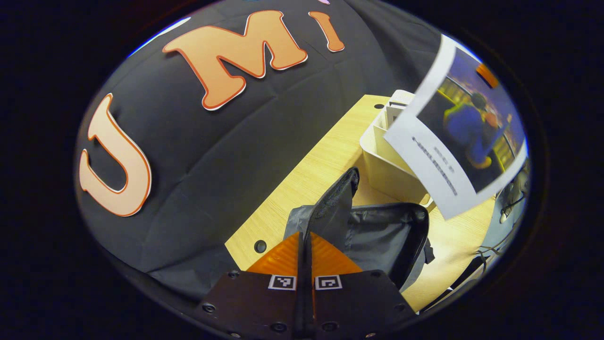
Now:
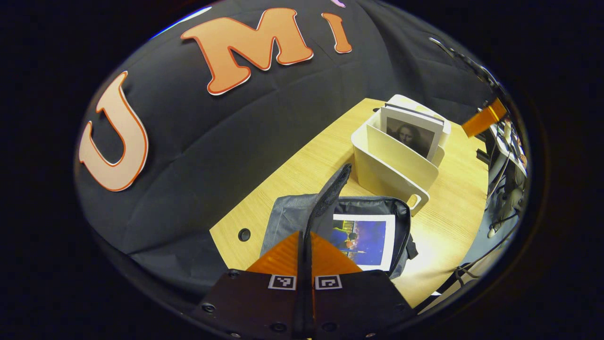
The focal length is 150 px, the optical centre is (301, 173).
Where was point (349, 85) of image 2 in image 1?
[348, 84]
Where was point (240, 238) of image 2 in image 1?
[257, 249]
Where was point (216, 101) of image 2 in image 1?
[214, 116]
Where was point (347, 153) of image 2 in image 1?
[354, 155]
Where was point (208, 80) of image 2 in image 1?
[201, 95]
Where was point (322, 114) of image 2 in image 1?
[325, 116]
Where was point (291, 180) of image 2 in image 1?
[301, 188]
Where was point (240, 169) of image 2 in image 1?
[248, 182]
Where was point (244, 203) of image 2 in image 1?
[256, 214]
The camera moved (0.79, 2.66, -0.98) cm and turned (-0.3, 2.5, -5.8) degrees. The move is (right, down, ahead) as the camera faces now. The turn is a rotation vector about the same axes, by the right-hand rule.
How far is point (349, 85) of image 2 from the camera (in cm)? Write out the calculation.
Match in image 1: (348, 84)
Lens distortion: too large to triangulate
Estimated depth ≈ 63.2 cm
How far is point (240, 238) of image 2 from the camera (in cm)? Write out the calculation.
Match in image 1: (257, 249)
Lens distortion: too large to triangulate
Estimated depth ≈ 45.9 cm
